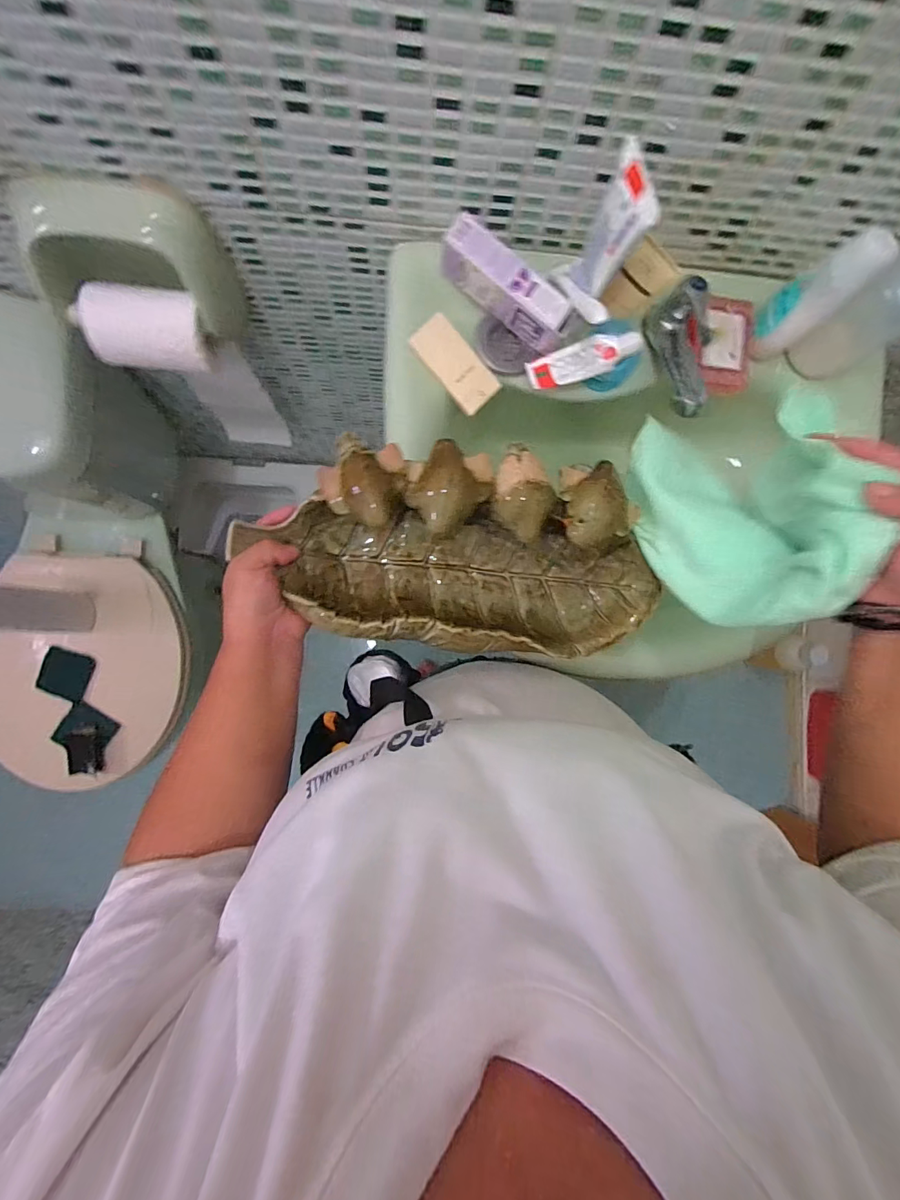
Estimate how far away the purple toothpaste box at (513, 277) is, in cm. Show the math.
Opposite edges: (444, 235), (563, 338)
Actual size ≈ 13.4 cm
Apparent size = √((563 − 444)² + (338 − 235)²) = 157 px
Focal length ≈ 450 px
Distance from the camera = focal length × actual size ÷ apparent size = 450 × 13.4 ÷ 157 = 38.4 cm
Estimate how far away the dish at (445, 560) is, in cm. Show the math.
Opposite edges: (229, 527), (661, 585)
Actual size ≈ 35.2 cm
Apparent size = √((661 − 229)² + (585 − 527)²) = 436 px
Distance from the camera = focal length × actual size ÷ apparent size = 450 × 35.2 ÷ 436 = 36.3 cm
